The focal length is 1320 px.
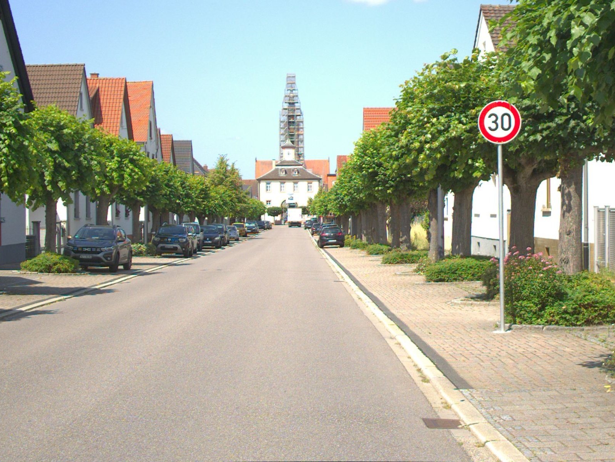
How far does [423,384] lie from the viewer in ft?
45.5

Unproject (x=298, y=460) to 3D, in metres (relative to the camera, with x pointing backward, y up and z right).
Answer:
(-9.08, -1.57, -0.06)

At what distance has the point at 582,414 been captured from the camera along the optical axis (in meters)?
11.1

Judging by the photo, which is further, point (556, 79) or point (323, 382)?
point (323, 382)

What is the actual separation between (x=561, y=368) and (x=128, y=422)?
5.79 meters

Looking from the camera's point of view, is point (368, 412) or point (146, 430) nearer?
point (146, 430)

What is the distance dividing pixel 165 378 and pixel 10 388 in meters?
1.56

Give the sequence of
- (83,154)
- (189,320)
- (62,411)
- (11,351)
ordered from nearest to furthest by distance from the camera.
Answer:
(62,411)
(11,351)
(189,320)
(83,154)

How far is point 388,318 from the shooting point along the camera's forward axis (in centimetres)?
2348

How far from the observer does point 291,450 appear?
31.4 ft

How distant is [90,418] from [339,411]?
2143 millimetres

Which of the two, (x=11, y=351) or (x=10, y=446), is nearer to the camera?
(x=10, y=446)

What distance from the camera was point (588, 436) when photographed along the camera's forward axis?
1006 cm

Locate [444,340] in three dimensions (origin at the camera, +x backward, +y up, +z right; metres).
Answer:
(-18.60, -1.53, 1.94)

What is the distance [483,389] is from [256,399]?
239cm

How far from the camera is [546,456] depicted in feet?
30.1

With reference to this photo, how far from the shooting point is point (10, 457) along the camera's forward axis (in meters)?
9.03

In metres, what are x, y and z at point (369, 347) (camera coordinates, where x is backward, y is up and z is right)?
(-17.70, -1.55, 0.84)

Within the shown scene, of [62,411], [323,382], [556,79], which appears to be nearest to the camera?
[62,411]

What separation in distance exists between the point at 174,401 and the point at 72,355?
486cm

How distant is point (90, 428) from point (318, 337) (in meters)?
8.95

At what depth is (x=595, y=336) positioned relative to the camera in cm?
1815

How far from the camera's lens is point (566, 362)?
15.0 m
